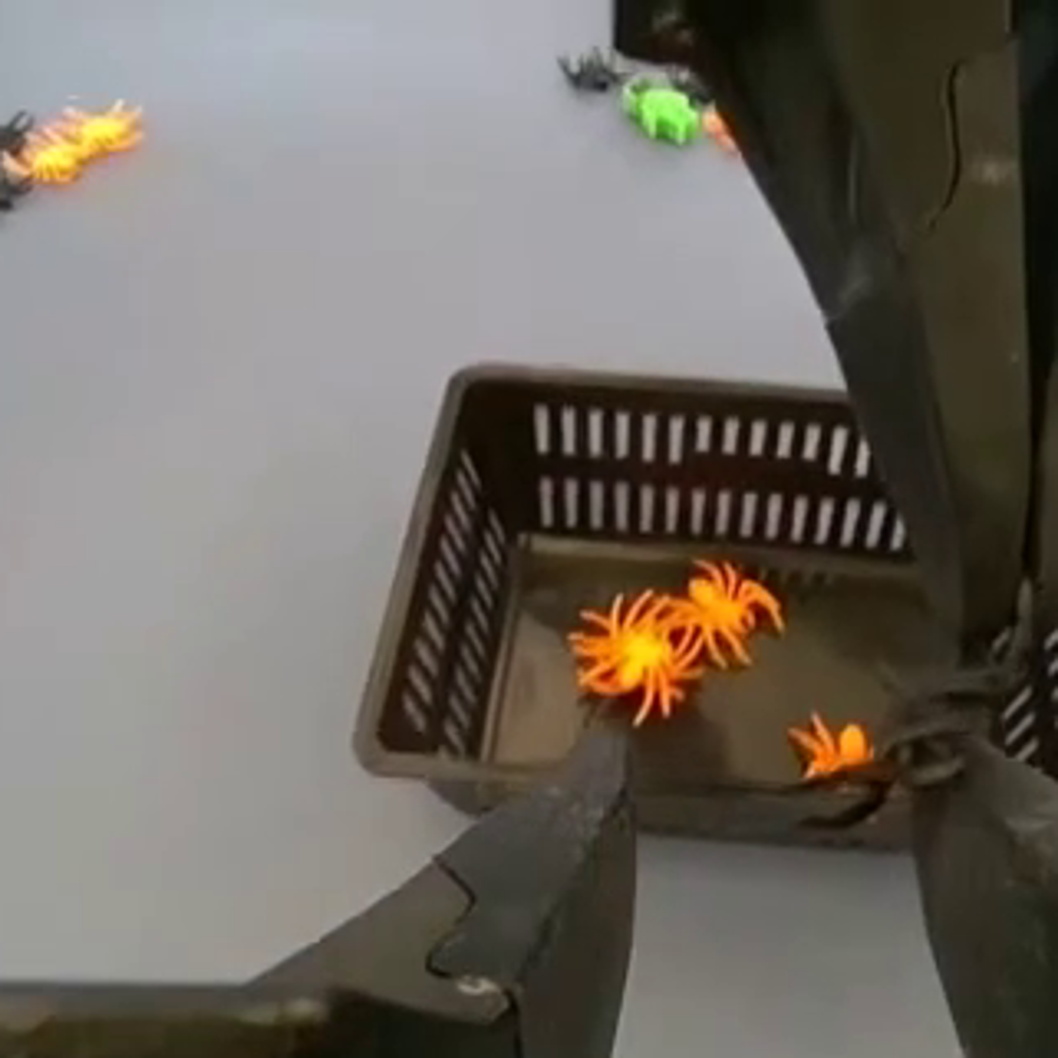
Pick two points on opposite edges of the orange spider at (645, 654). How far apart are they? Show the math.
Actual span ≈ 3.0 cm
Endpoints: (578, 684), (684, 637)
Apparent span = sqrt((684 - 578)^2 + (684 - 637)^2) = 116 px
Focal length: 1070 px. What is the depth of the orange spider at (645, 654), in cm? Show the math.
Distance = focal length * actual span / apparent span = 1070 * 3.0 / 116 = 27.7 cm
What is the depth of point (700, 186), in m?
0.405
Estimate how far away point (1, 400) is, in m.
0.331
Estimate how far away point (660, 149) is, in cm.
41.9
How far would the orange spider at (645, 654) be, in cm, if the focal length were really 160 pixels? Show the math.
Distance = focal length * actual span / apparent span = 160 * 3.0 / 116 = 4.1 cm
